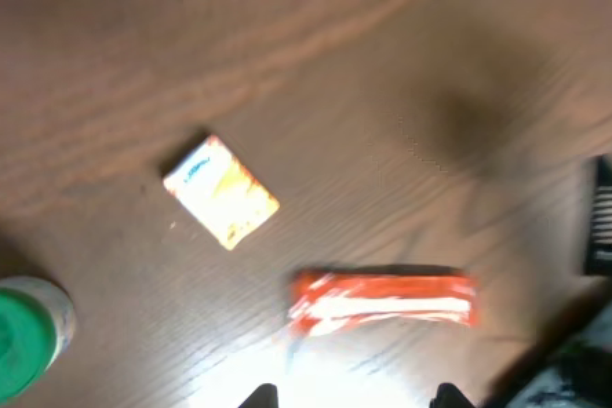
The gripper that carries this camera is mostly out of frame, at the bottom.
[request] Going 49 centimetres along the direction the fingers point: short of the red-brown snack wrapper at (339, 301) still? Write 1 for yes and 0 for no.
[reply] 0
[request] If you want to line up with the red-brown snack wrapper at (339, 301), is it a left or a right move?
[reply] Left
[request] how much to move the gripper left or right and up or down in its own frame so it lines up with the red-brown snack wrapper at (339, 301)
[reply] Left by 2.2 centimetres, down by 15.5 centimetres
